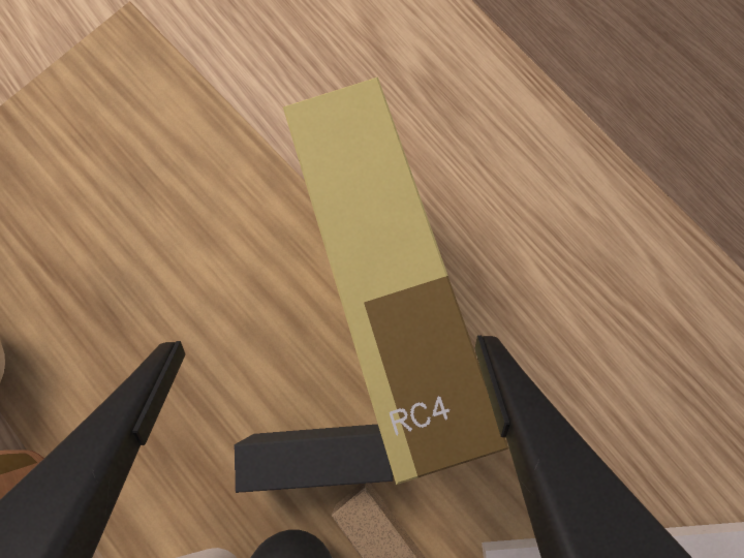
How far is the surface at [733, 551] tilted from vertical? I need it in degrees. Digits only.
90

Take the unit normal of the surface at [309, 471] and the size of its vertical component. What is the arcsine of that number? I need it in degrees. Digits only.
90

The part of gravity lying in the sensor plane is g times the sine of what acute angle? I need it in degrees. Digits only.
10

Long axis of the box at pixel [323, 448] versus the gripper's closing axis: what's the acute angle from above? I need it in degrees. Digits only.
4

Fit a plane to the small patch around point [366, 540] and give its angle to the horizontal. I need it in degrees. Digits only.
0

